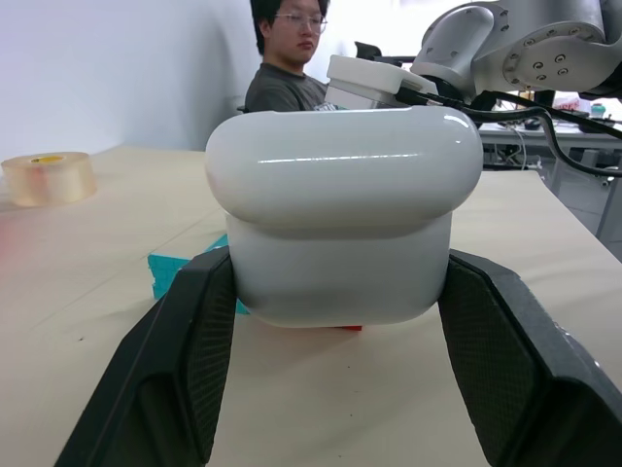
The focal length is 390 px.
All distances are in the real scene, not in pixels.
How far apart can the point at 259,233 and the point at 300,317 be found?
0.075 ft

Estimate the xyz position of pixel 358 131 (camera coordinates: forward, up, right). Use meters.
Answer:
(0.075, 0.020, 0.010)

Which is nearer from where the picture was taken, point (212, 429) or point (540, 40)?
point (212, 429)

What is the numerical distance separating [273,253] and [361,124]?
0.106ft

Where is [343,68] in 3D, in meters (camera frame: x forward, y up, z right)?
(0.217, 0.094, 0.020)

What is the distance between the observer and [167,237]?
17.46 inches

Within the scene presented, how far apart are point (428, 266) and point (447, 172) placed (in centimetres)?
2.2

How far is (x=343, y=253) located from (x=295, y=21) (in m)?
1.174

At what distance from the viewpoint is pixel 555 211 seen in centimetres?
50.8

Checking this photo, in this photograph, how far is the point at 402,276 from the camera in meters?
0.084

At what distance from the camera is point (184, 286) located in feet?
0.244

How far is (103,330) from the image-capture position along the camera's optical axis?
279 mm

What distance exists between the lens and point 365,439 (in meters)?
0.184

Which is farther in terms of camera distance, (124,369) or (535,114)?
(535,114)

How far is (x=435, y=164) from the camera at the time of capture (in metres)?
0.071

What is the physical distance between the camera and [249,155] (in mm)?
74

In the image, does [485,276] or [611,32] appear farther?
[611,32]

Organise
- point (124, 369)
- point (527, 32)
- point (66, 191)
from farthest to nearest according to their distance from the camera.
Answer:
point (66, 191)
point (527, 32)
point (124, 369)

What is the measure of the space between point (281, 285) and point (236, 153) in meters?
0.030

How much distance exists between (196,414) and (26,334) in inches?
11.19

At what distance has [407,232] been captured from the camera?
0.263ft

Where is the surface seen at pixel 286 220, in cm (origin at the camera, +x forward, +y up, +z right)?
(7.6, 0.3, -0.5)

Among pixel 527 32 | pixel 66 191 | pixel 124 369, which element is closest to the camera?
pixel 124 369
